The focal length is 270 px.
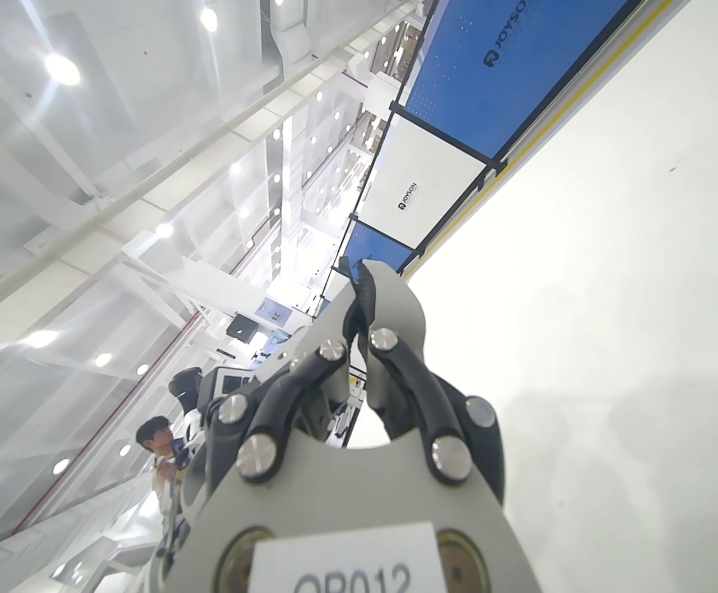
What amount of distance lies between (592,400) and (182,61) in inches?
271.12

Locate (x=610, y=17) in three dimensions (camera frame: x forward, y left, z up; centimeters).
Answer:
(142.4, -140.6, 153.2)

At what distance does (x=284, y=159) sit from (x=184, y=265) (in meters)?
3.80

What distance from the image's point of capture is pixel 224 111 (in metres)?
5.60

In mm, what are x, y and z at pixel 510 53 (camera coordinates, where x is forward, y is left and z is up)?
(1688, -976, 1547)

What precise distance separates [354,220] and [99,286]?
515.9 cm

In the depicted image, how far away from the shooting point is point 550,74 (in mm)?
1712

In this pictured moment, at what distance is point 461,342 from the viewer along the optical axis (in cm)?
33.4

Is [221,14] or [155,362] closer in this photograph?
[221,14]

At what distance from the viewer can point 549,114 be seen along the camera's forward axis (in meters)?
1.82

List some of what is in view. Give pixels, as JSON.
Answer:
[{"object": "zip tie", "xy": [346, 264]}]

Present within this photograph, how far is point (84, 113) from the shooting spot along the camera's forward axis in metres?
3.78

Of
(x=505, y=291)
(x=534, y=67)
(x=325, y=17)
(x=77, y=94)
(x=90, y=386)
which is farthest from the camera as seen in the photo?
(x=325, y=17)

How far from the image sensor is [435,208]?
281.4 centimetres

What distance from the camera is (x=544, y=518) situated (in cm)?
15.2

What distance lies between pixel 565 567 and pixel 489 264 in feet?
1.00

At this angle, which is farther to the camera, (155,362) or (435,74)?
(155,362)

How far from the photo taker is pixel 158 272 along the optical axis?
4.74m
